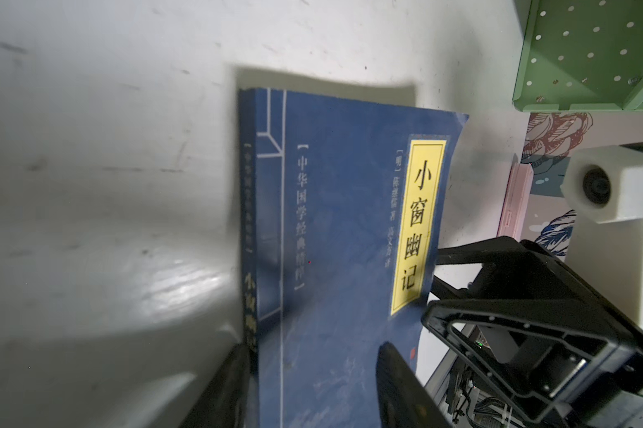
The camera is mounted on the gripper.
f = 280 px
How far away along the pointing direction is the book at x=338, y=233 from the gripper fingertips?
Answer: about 0.030 metres
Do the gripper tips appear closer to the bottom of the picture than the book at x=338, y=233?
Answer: yes
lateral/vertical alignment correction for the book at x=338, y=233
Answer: 0.011 metres right, 0.027 metres up
